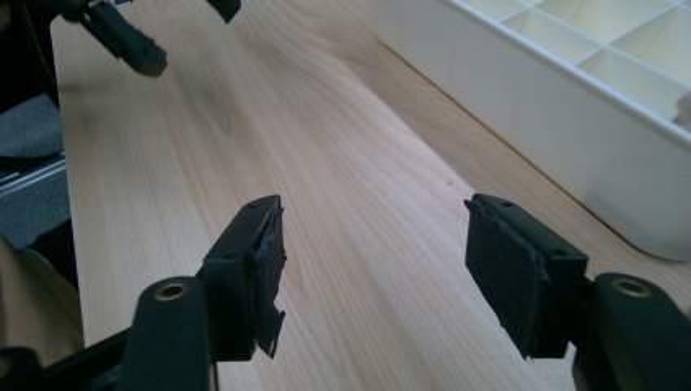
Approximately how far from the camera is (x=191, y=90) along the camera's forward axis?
313 mm

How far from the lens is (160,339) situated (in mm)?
55

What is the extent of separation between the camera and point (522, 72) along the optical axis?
188 millimetres

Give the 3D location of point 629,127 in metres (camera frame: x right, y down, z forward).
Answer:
(0.123, -0.029, 0.152)

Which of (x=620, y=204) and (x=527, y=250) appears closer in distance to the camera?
(x=527, y=250)

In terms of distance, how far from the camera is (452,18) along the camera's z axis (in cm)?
21.2

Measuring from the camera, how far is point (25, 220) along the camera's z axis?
3.673 ft

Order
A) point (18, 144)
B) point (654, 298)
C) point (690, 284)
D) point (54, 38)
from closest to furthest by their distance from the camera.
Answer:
point (654, 298) < point (690, 284) < point (54, 38) < point (18, 144)

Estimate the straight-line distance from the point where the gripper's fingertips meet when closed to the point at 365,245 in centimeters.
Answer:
10.1

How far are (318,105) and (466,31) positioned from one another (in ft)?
0.398

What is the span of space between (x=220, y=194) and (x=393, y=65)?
0.175m

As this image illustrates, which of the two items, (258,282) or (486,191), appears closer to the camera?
(258,282)

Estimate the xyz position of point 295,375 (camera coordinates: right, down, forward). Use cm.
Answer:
(-2.4, 9.0, 17.6)

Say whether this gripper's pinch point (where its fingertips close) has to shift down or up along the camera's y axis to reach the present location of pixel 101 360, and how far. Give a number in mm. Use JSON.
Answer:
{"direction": "down", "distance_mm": 22}

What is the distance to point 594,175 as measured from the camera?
18.4cm

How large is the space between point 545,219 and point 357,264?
0.370ft

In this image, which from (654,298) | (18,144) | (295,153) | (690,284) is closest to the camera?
(654,298)

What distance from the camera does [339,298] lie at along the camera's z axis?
195 mm

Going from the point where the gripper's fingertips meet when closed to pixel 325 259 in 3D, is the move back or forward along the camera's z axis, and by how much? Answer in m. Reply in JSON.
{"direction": "forward", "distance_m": 0.096}

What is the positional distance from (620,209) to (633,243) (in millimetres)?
22

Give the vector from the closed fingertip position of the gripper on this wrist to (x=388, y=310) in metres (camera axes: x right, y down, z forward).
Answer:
(0.014, 0.055, 0.076)

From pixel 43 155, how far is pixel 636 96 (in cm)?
165.6

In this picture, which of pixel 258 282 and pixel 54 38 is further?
pixel 54 38

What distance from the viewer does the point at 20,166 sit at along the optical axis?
3.915 ft

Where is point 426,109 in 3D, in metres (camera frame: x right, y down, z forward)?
(0.061, -0.064, 0.265)

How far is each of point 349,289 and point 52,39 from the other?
452 millimetres

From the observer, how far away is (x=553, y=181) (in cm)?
21.9
